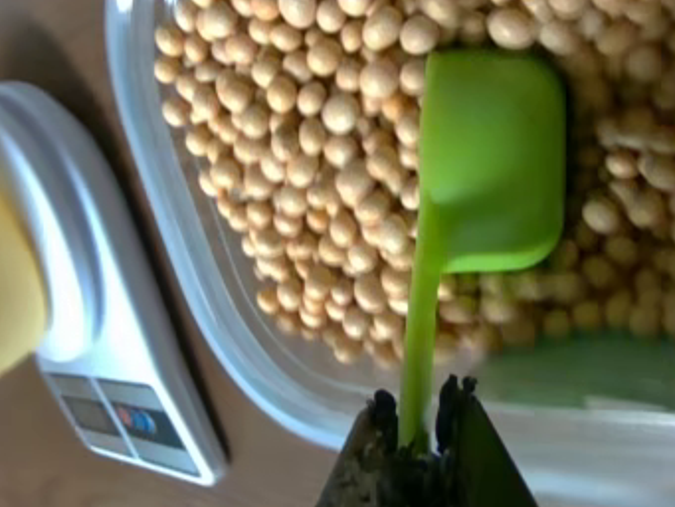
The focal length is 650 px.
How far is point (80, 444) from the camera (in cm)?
46.2
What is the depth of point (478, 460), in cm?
7.2
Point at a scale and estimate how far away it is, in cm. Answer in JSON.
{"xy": [14, 139], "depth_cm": 28.1}
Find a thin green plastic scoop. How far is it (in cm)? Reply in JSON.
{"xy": [493, 109], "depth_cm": 10.6}
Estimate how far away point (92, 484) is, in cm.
47.3
